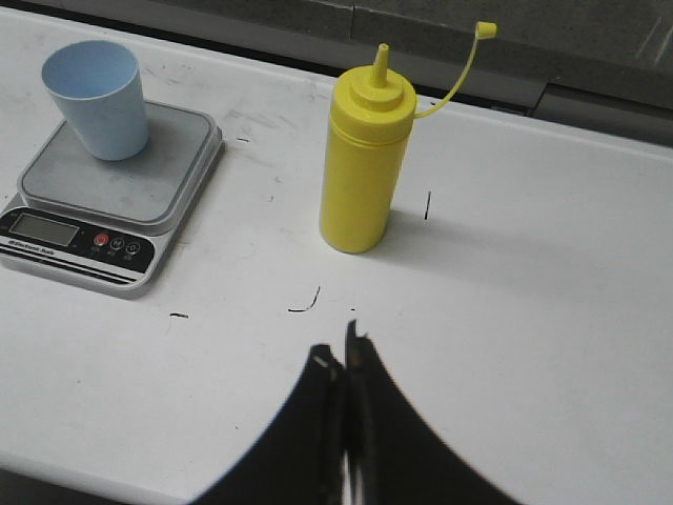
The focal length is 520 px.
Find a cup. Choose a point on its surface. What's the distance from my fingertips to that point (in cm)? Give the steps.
Where the fingertips would meet: at (346, 382), depth ≈ 11.7 cm
Cup: at (89, 76), depth ≈ 45.3 cm
Ahead = object depth − fingertip depth = 45.3 − 11.7 = 33.6 cm
Right of the fingertips ≈ -21.4 cm
Down from the fingertips ≈ -17.4 cm
Total distance = √(ahead² + right² + down²) = √(33.6² + (-21.4)² + (-17.4)²) = 43.5 cm
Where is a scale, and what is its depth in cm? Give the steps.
Position in the image: (92, 223)
Opposite edges: (37, 155), (180, 227)
Apparent size = √((180 − 37)² + (227 − 155)²) = 160 px
Real size ≈ 14.7 cm
Distance = focal length × real size ÷ apparent size = 520 × 14.7 ÷ 160 = 47.8 cm
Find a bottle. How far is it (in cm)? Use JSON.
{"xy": [372, 110], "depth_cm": 35.5}
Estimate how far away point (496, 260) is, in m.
0.494
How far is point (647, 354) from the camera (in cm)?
44.8
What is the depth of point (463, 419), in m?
0.404
